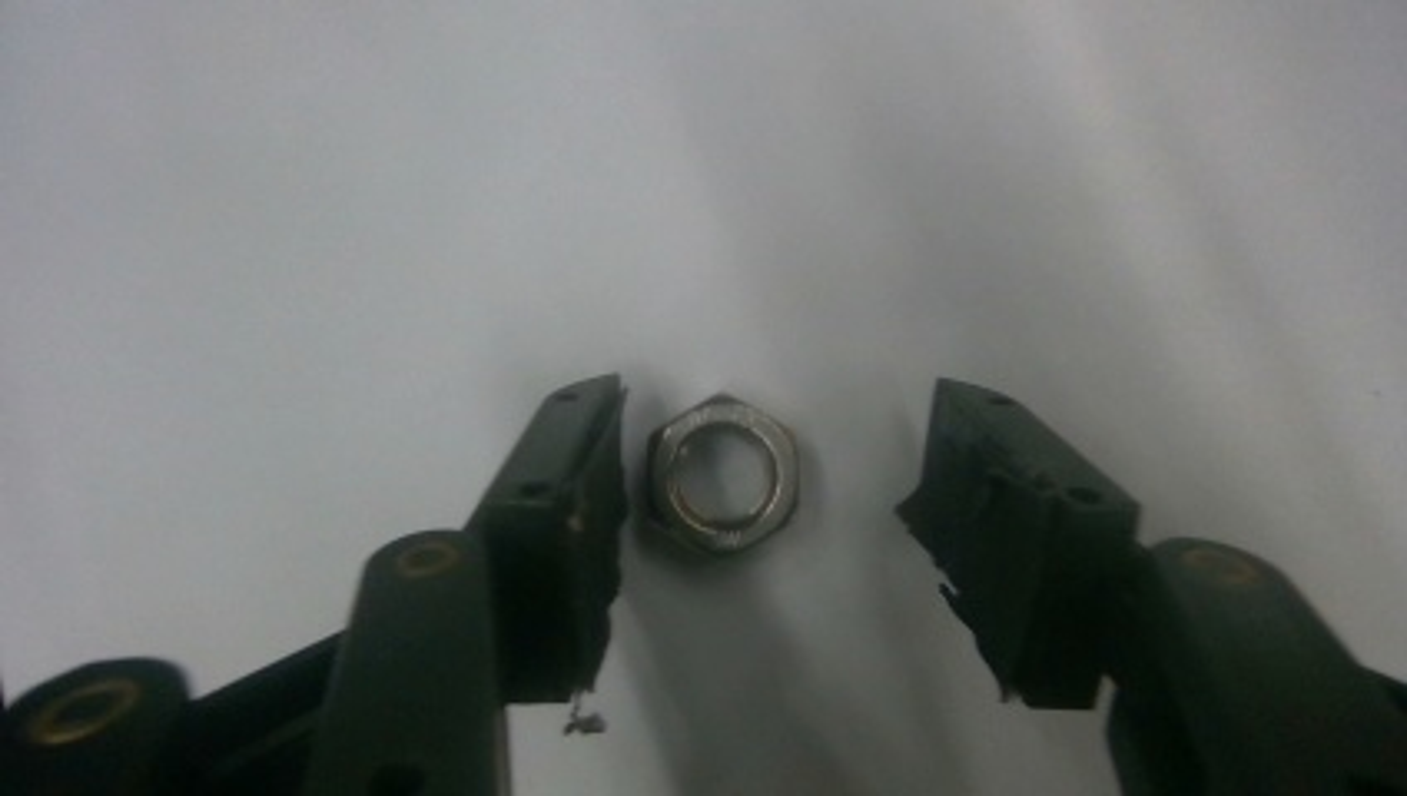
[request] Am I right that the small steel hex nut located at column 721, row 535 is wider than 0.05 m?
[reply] No.
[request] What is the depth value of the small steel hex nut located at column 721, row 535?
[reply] Roughly 10.9 cm.
